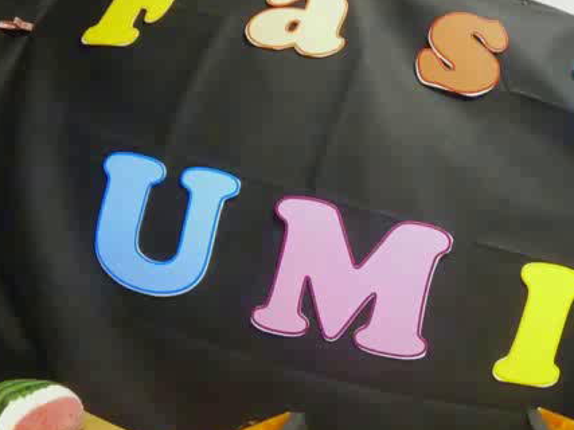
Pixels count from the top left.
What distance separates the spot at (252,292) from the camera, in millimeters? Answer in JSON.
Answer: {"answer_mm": 879}
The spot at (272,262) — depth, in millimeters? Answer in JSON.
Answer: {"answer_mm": 882}
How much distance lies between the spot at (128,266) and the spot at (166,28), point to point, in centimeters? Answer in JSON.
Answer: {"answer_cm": 66.4}
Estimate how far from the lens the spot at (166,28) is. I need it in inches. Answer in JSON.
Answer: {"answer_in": 40.3}
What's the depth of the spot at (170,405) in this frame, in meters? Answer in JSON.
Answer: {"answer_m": 0.858}
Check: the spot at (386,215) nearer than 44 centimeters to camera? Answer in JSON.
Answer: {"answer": false}
